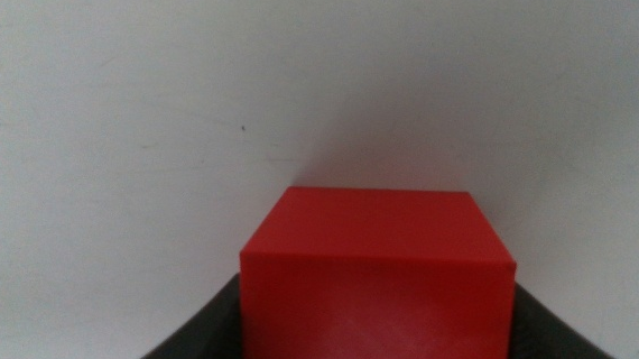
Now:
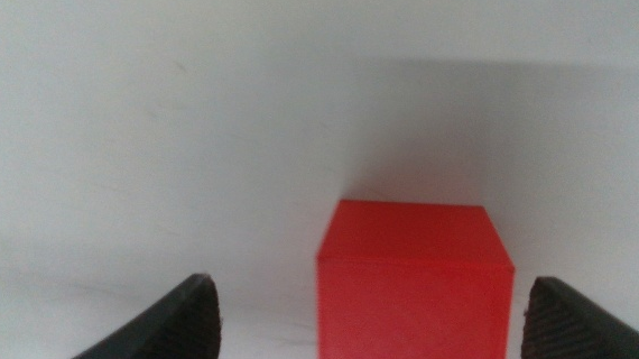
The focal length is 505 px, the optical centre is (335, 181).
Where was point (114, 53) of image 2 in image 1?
out of view
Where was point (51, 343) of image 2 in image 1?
out of view
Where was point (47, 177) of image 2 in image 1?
out of view
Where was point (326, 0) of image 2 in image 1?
out of view
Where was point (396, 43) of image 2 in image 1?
out of view
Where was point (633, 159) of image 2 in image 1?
out of view
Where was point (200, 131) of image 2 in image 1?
out of view
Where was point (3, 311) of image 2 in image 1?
out of view
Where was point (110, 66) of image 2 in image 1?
out of view
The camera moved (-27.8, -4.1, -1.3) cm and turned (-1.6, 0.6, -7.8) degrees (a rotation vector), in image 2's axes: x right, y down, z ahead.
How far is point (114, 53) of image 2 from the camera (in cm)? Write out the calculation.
Match in image 1: out of view, so can't triangulate
Estimated depth ≈ 16.9 cm
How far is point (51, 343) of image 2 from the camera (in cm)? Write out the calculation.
Match in image 1: out of view, so can't triangulate
Estimated depth ≈ 19.6 cm
